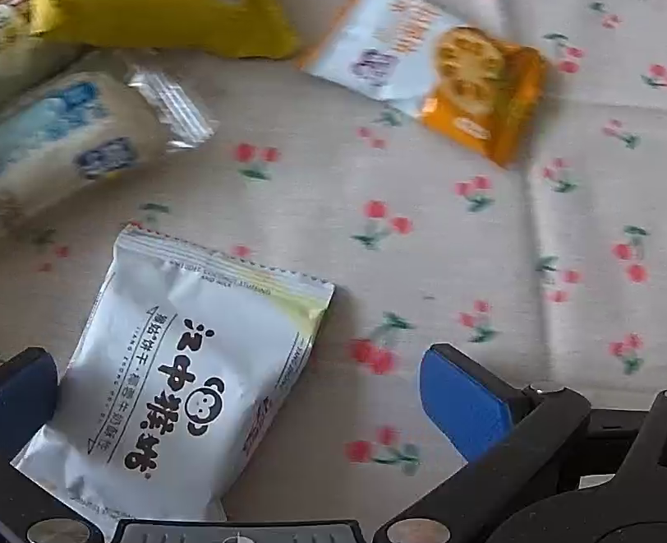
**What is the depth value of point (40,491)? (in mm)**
~64 millimetres.

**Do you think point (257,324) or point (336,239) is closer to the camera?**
Point (257,324).

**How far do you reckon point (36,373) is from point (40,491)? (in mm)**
~54 millimetres.

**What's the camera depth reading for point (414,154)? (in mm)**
~185 millimetres.

